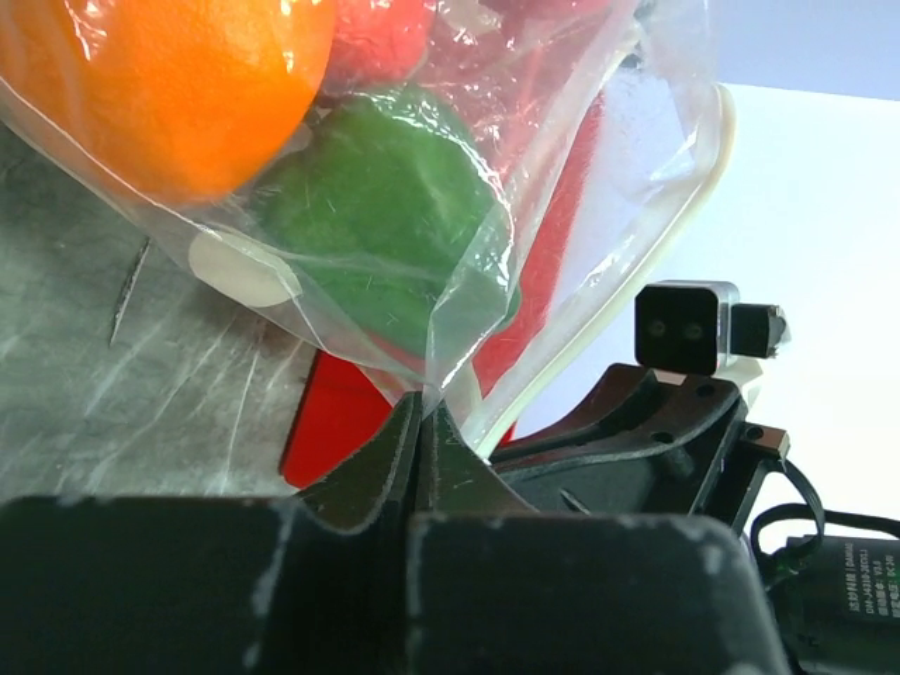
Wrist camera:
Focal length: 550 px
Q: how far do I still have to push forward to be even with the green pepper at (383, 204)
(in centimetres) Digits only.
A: 3.4
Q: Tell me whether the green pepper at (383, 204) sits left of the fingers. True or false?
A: true
